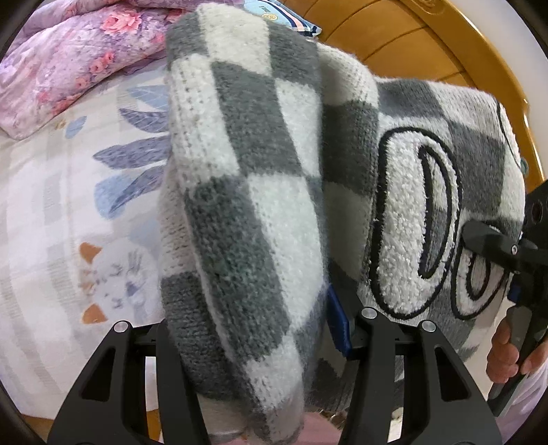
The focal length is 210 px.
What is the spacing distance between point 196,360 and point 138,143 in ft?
1.471

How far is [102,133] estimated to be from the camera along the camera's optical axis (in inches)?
12.82

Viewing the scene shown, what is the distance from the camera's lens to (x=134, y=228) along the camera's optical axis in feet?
1.087

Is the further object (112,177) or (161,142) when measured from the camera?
(161,142)

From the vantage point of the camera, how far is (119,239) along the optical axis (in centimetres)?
31.4

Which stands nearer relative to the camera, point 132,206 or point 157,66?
point 132,206

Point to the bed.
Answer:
(50, 191)

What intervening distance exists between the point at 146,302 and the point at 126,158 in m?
0.286

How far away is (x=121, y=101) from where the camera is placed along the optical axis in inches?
13.88

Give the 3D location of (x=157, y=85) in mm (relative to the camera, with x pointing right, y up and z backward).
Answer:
(-297, 349, -398)

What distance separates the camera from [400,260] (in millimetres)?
92

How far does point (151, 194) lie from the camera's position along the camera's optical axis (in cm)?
35.4

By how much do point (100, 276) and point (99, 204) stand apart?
13.8 cm

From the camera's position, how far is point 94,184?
12.08 inches

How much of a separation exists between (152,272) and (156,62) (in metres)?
0.564

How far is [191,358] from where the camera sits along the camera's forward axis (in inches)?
2.69

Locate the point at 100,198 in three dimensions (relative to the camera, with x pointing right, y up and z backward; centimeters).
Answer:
(-33.8, 4.6, -30.9)
